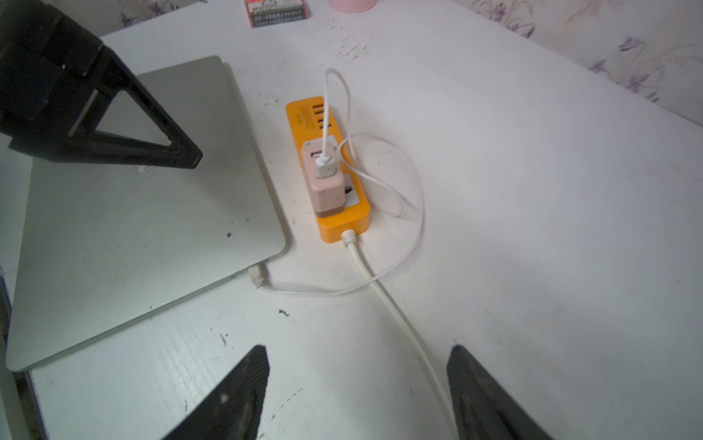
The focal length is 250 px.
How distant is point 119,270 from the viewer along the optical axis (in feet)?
0.718

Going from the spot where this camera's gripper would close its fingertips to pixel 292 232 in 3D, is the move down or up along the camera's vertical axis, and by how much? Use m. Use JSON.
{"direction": "up", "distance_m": 0.039}

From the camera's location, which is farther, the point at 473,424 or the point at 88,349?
the point at 88,349

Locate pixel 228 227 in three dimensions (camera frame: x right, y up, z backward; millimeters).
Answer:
(-119, -7, -240)

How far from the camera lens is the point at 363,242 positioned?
0.816ft

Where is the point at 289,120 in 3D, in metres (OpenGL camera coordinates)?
(-0.069, 0.105, -0.281)

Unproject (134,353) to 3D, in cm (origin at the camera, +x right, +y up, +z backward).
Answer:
(-17.3, -10.0, -19.7)

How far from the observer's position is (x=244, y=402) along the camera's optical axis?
3.10 inches

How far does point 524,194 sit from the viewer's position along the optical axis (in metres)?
0.285

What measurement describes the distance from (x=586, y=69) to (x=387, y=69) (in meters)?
0.345

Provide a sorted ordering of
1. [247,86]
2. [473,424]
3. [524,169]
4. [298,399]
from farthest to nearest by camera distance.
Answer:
[247,86]
[524,169]
[298,399]
[473,424]

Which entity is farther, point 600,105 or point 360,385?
point 600,105

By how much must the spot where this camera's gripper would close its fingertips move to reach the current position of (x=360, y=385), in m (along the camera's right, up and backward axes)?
(0.007, -0.072, -0.100)

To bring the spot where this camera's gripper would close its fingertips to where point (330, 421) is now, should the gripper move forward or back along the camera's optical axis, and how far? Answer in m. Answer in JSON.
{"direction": "forward", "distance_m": 0.089}

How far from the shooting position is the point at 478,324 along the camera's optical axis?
21.8 cm

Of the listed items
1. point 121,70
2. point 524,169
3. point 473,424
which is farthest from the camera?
point 524,169

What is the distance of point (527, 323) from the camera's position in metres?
0.220

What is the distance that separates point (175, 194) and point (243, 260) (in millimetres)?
106

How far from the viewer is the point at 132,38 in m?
0.395

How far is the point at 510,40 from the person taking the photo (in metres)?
0.446

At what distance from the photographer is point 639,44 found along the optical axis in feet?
1.182

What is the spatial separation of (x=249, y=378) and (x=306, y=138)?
0.231 metres

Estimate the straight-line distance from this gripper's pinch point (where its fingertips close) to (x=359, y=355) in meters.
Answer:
0.122

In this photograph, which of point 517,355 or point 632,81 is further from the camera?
point 632,81

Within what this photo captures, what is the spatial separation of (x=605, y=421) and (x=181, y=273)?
363 mm

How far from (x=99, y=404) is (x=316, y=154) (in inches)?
9.57

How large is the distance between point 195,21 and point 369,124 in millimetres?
368
